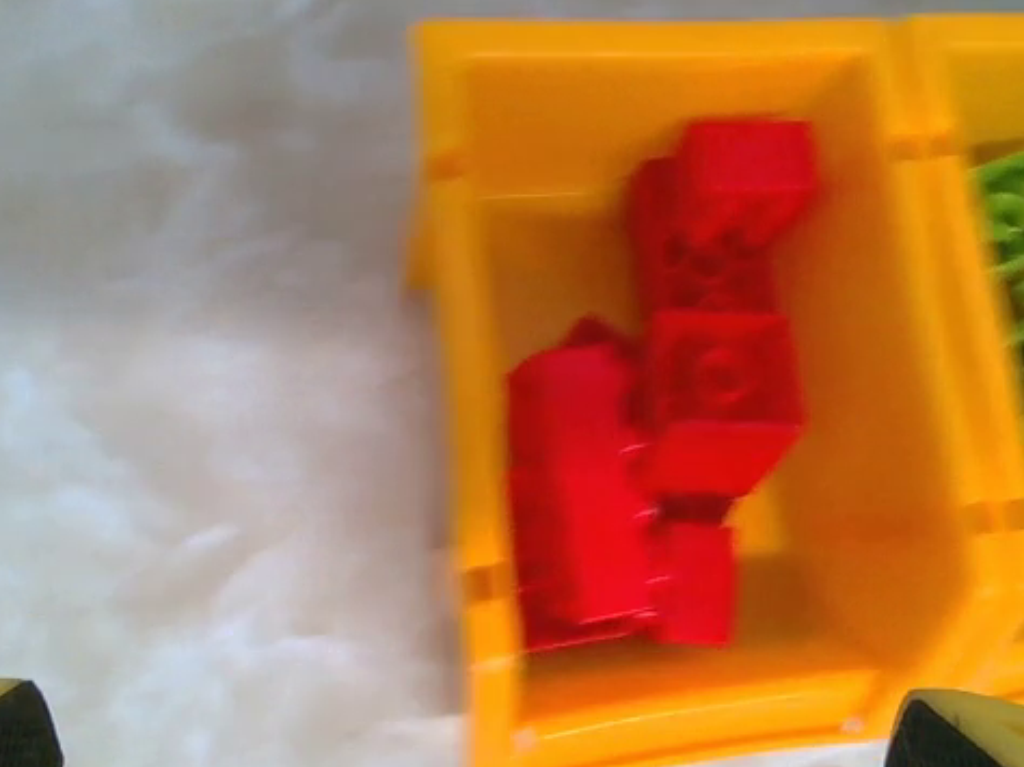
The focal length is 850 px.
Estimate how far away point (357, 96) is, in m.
0.267
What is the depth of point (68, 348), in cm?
24.2
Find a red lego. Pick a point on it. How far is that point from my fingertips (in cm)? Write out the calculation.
Where the fingertips would meet: pixel (468, 727), depth ≈ 9.4 cm
Red lego: pixel (722, 400), depth ≈ 19.7 cm
Forward = object depth - fingertip depth = 19.7 - 9.4 = 10.3 cm
Right of the fingertips ≈ 6.0 cm
Down from the fingertips ≈ -3.8 cm
Total distance = sqrt(forward^2 + right^2 + down^2) = sqrt(10.3^2 + 6.0^2 + (-3.8)^2) = 12.5 cm
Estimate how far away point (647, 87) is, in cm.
20.5
